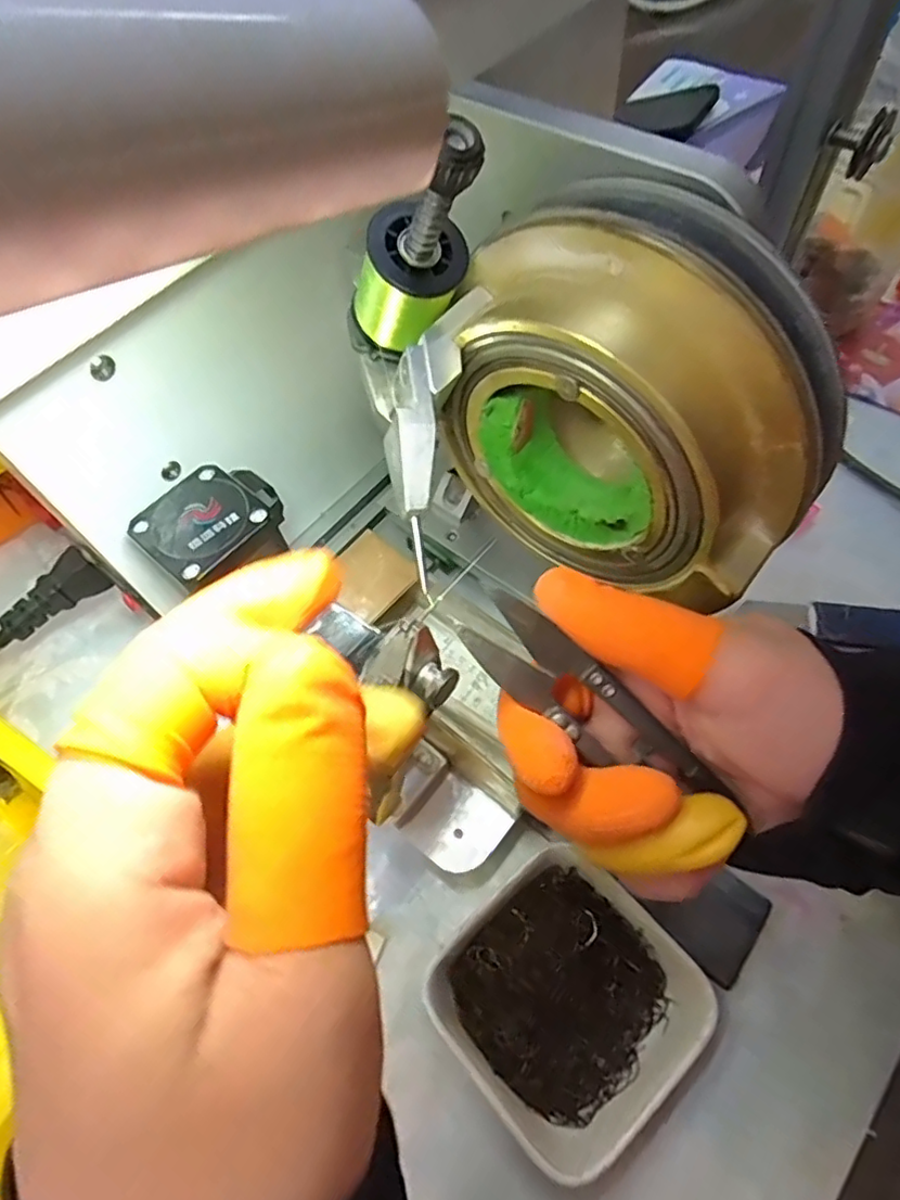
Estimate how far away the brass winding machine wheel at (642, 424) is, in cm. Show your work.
Edge pixels: (642, 179), (642, 594)
Physical size ≈ 11.6 cm
Size in pixels = 594 - 179 = 415 px
Focal length ≈ 650 px
Distance from the camera = focal length * physical size / size in pixels = 650 * 11.6 / 415 = 18.2 cm
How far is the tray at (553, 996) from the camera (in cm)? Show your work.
Edge pixels: (472, 917), (657, 1111)
Physical size ≈ 9.8 cm
Size in pixels = sqrt((657 - 472)^2 + (1111 - 917)^2) = 268 px
Distance from the camera = focal length * physical size / size in pixels = 650 * 9.8 / 268 = 23.8 cm
